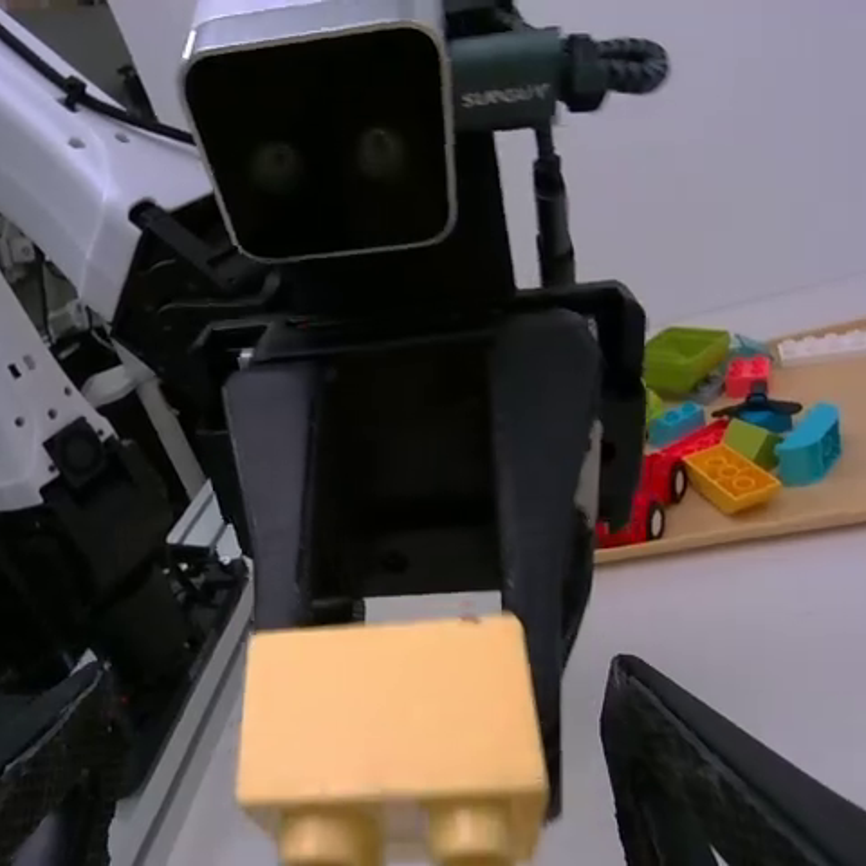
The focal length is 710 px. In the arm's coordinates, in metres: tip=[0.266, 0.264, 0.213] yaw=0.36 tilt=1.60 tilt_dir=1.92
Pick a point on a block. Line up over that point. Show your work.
Block: pixel (390, 738)
Spot straight below the gripper: below the picture
Offset right in the picture: about 0.007 m
Offset up in the picture: about -0.016 m (measured parallel to the ground, though from here the point appears above the landing spot)
Picture right, in the arm's axes = (cos(yaw), sin(yaw)) = (cos(0.36), sin(0.36)) = (0.936, 0.352)
Picture up, in the arm's axes = (-sin(yaw), cos(yaw)) = (-0.352, 0.936)
Move = offset right * picture right + offset up * picture up = 0.007 * (0.936, 0.352) + (-0.016) * (-0.352, 0.936) = (0.012, -0.013) m
Goal = tip + move = (0.266, 0.264) + (0.012, -0.013) = (0.278, 0.251) m
Length of the move = sqrt(0.012^2 + (-0.013)^2) = 0.018 m
Already lined up (within 0.02 m)? 0.018 < 0.02, so yes
